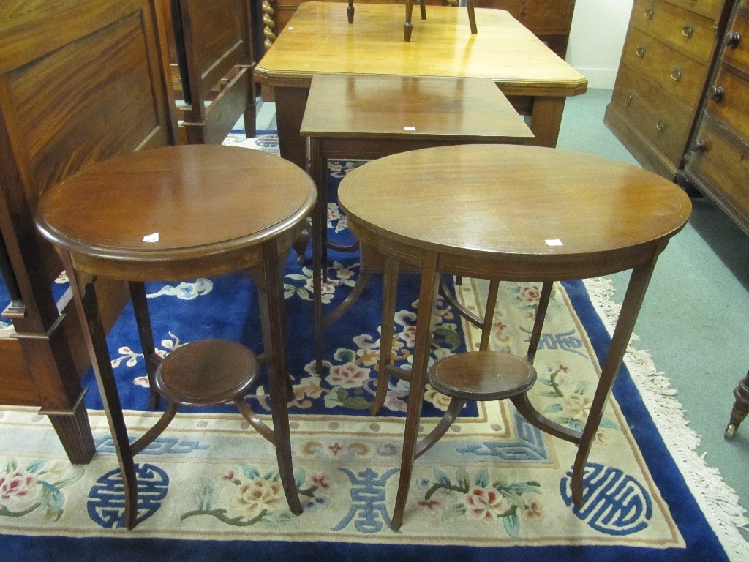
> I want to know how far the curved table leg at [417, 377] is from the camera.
Roughly 1.82 m
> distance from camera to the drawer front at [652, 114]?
Roughly 3.97 m
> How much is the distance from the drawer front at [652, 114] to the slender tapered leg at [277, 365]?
Roughly 2.76 m
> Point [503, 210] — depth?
Roughly 1.75 m
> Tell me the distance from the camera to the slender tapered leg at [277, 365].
Roughly 1.87 m
